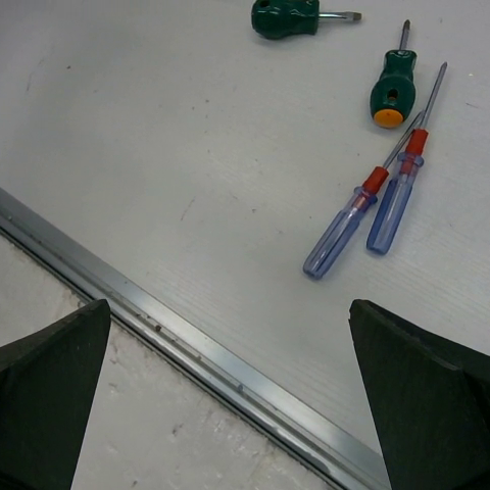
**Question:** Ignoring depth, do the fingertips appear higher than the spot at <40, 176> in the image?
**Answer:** No.

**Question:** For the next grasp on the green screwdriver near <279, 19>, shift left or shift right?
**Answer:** Right.

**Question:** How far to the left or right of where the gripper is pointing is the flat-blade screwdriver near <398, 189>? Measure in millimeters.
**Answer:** 130 mm right.

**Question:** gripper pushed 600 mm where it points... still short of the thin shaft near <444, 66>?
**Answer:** No.

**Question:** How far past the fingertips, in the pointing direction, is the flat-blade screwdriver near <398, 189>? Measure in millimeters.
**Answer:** 154 mm.

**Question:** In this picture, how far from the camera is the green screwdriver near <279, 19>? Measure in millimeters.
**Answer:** 351 mm.

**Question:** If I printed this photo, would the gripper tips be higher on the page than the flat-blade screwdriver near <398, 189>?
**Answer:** No.

